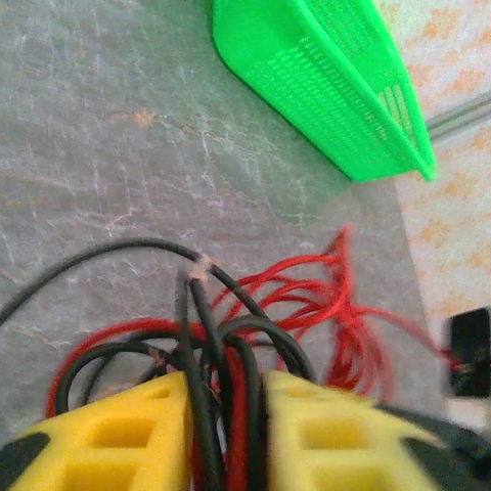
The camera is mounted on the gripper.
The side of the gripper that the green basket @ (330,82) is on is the right.
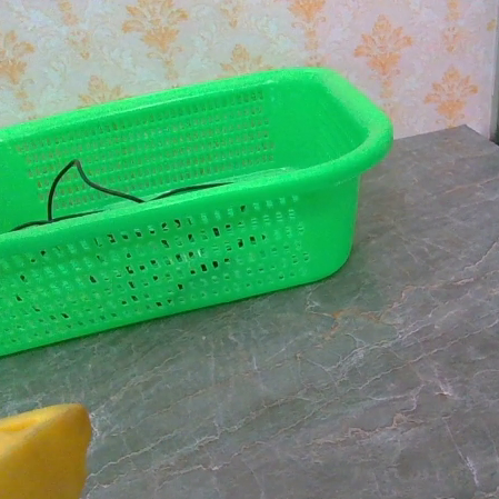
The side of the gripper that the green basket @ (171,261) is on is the left.
